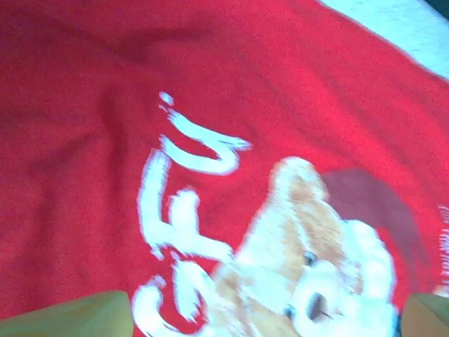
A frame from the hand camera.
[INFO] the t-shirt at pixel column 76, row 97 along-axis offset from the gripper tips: 10.2 centimetres
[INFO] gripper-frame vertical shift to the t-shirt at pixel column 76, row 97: 3.0 centimetres up
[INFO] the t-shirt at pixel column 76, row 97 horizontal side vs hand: left
